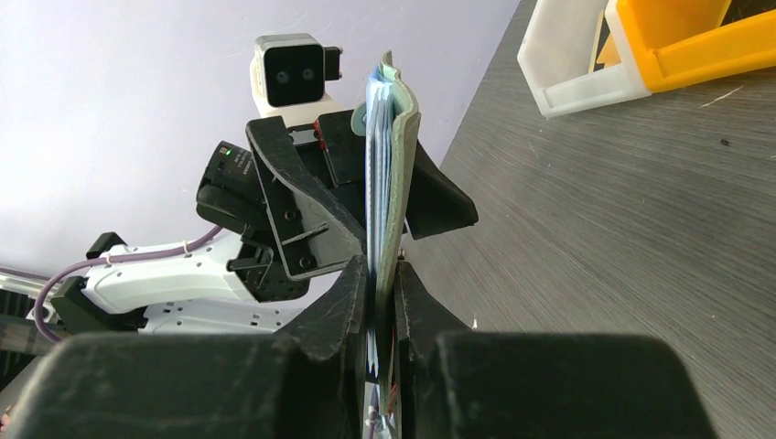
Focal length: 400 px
In the approach direction, what's the distance between the fingertips and the orange bin @ (691, 50)? Give it in cm. Round it. 15
From the wrist camera view, is the orange bin @ (691, 50) on the gripper's left side? Answer yes or no. no
